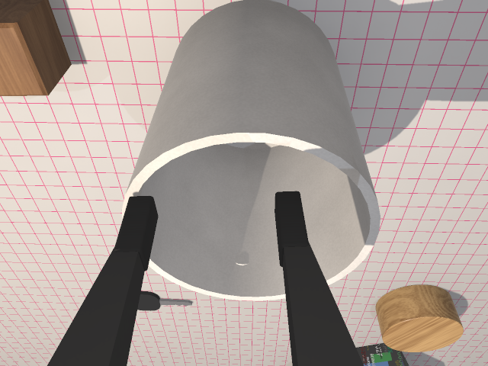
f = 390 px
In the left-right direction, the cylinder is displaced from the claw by 14.1 centimetres right.
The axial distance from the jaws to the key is 10.3 centimetres.
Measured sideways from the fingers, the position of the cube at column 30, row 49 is 7.6 centimetres left.
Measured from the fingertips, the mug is 8.1 centimetres away.
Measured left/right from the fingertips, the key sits 6.6 centimetres left.
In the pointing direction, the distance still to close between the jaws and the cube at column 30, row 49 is 7.1 centimetres.
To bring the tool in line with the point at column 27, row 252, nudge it left.
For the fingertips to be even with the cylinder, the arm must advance 6.8 centimetres.
